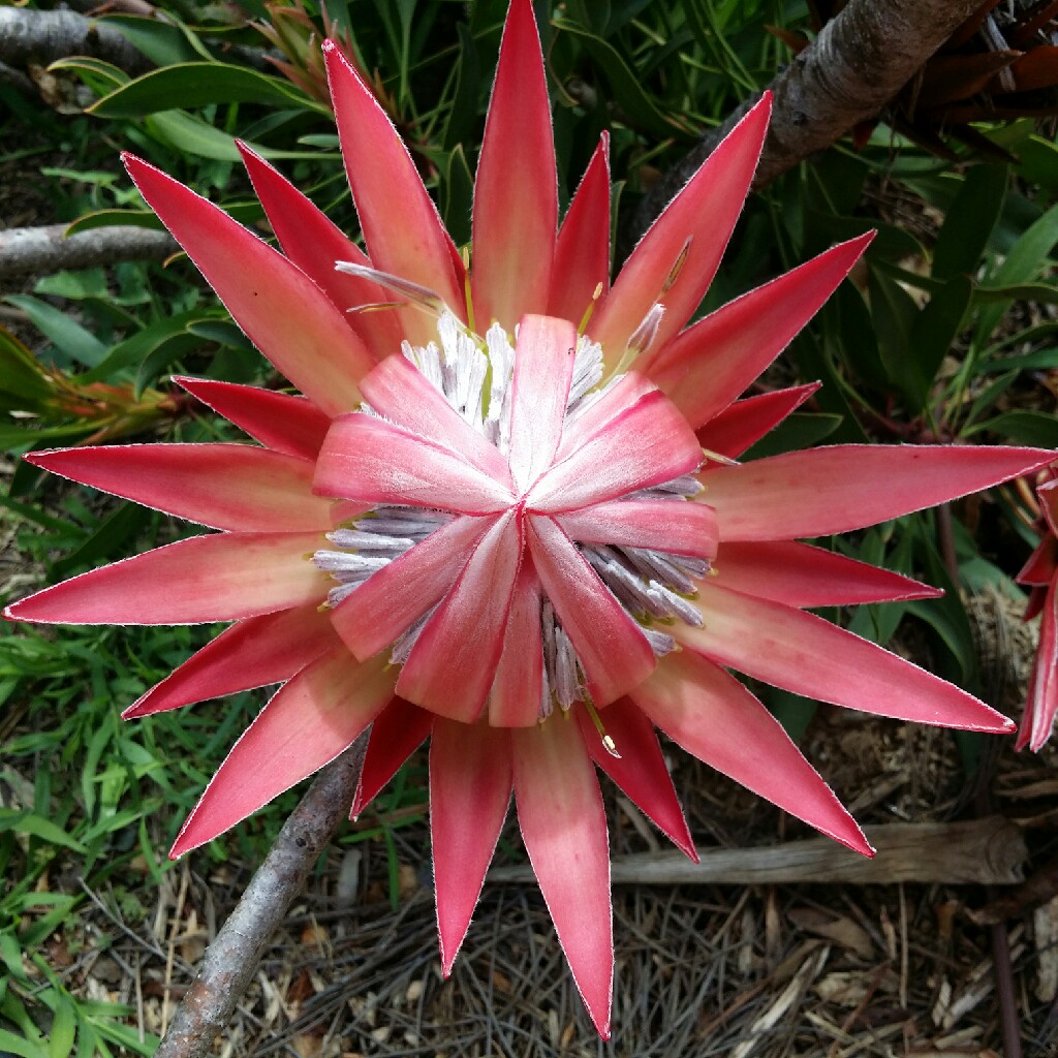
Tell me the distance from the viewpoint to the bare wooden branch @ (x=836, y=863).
39.0cm

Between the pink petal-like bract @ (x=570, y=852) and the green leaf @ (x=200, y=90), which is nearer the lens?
The pink petal-like bract

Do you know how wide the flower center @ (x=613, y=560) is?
7.3cm

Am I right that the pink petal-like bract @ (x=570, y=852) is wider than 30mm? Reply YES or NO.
NO

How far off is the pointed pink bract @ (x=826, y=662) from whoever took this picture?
27.1cm

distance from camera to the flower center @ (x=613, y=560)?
27.3cm

